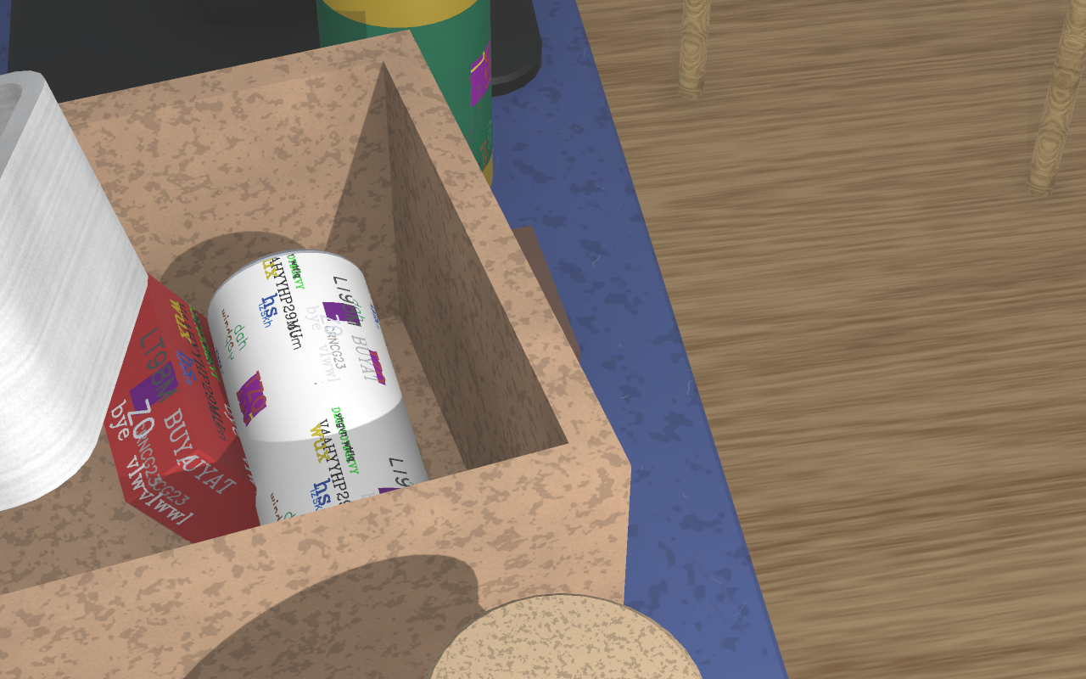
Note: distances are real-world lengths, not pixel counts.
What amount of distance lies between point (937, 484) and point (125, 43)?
110.2cm

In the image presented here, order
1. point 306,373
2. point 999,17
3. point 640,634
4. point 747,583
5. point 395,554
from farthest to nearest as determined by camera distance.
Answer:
1. point 999,17
2. point 747,583
3. point 306,373
4. point 395,554
5. point 640,634

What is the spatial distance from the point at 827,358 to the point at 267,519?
1325mm

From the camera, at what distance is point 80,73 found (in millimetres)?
820

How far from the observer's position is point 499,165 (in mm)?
797

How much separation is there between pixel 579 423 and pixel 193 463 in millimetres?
124

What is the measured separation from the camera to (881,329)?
1905 millimetres

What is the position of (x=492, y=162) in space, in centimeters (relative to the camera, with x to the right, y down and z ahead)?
(-2.0, -6.9, 78.8)

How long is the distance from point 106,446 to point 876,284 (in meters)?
1.347

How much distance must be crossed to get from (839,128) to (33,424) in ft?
5.530

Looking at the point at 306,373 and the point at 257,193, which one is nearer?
the point at 306,373

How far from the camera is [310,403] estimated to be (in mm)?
605

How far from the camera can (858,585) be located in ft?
5.560

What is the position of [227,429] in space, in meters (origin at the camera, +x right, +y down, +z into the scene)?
(-0.097, 0.028, 0.619)

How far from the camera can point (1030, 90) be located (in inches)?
84.90

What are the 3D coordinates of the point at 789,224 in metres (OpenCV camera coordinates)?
(0.246, -0.115, 2.007)

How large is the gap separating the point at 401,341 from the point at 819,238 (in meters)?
1.312

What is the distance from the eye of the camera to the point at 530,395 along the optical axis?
0.566 m

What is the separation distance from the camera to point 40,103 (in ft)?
1.783

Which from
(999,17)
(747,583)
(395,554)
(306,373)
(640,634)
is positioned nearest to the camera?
(640,634)

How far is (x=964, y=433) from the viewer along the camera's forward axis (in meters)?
1.814

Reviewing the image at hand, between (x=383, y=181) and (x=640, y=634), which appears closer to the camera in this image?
(x=640, y=634)
